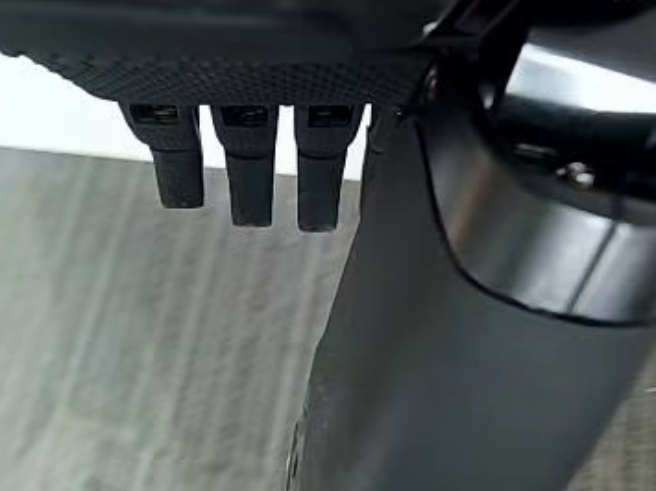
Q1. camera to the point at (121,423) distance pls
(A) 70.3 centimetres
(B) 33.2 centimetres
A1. (A) 70.3 centimetres

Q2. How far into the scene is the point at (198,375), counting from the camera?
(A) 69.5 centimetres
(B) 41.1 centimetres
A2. (A) 69.5 centimetres

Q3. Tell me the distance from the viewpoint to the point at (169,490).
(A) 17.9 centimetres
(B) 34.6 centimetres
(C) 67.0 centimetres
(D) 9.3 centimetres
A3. (C) 67.0 centimetres

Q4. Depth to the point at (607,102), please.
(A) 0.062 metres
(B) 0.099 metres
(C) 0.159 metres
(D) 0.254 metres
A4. (A) 0.062 metres

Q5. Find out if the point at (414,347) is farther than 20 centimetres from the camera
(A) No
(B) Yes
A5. (A) No

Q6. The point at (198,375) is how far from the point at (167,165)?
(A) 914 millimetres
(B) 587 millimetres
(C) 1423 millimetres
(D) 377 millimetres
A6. (B) 587 millimetres

